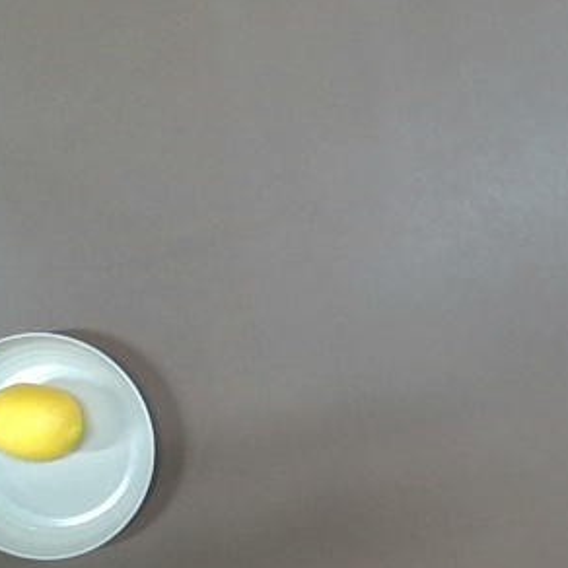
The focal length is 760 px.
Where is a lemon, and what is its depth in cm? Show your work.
Pixel: (32, 423)
Edges: (32, 384), (32, 460)
Span in the image = 460 - 384 = 76 px
Physical span ≈ 6.3 cm
Distance = focal length · physical span / span in the image = 760 · 6.3 / 76 = 63.0 cm
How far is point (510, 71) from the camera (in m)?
0.630
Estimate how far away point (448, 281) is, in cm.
64.6
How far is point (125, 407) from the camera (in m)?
0.658
